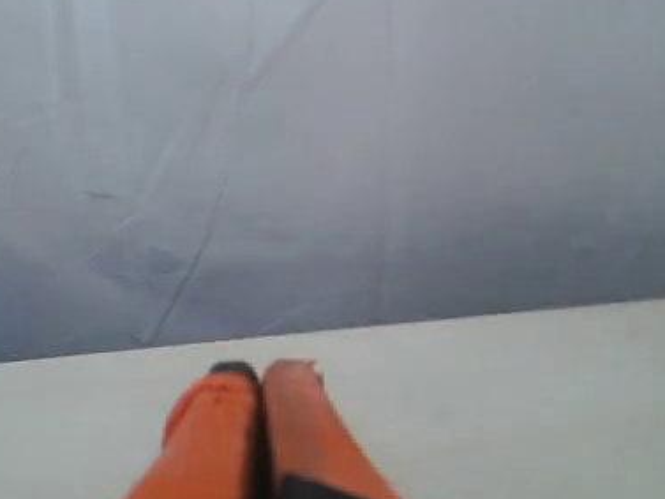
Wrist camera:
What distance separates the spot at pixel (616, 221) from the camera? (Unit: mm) 956 millimeters
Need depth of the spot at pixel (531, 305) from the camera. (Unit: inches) 38.4 inches
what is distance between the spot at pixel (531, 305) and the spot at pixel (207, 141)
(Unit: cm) 41.0 centimeters
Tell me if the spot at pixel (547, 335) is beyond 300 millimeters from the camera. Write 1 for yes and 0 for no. 1
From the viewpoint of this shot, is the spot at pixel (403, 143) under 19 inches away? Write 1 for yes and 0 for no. 0
